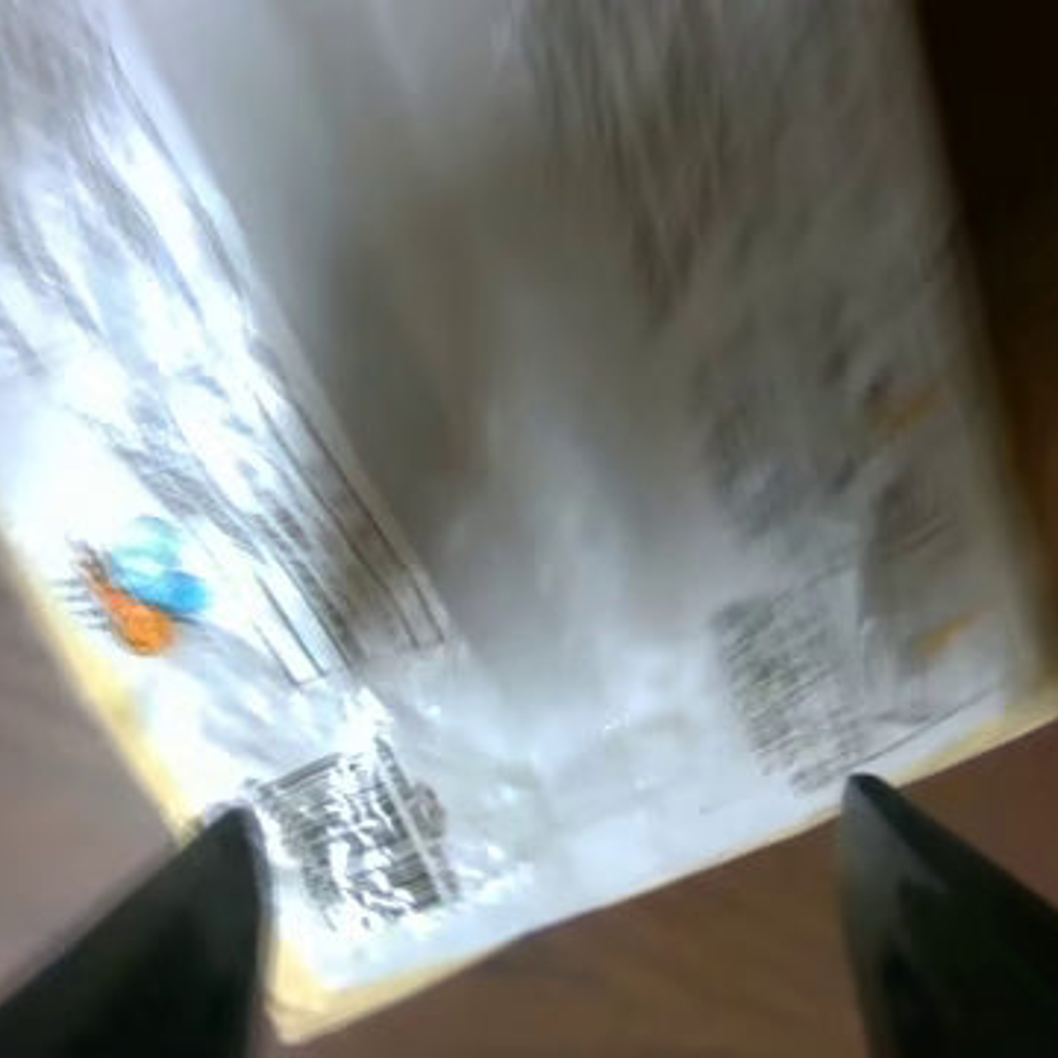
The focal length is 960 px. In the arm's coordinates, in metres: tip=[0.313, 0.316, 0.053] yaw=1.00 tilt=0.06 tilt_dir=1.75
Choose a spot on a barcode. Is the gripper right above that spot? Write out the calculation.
Barcode: pixel (354, 824)
Going straight down, the gripper lands at: (509, 595)
Offset right in the picture: about -0.028 m
Offset up in the picture: about -0.047 m
Picture right, in the arm's axes = (cos(yaw), sin(yaw)) = (cos(1.00), sin(1.00)) = (0.540, 0.841)
Picture up, in the arm's axes = (-sin(yaw), cos(yaw)) = (-0.841, 0.540)
Move = offset right * picture right + offset up * picture up = -0.028 * (0.540, 0.841) + (-0.047) * (-0.841, 0.540) = (0.024, -0.049) m
Goal = tip + move = (0.313, 0.316) + (0.024, -0.049) = (0.337, 0.267) m
Distance to move = sqrt(0.024^2 + (-0.049)^2) = 0.055 m
Lined up (within 0.02 m)? 0.055 >= 0.02, so no
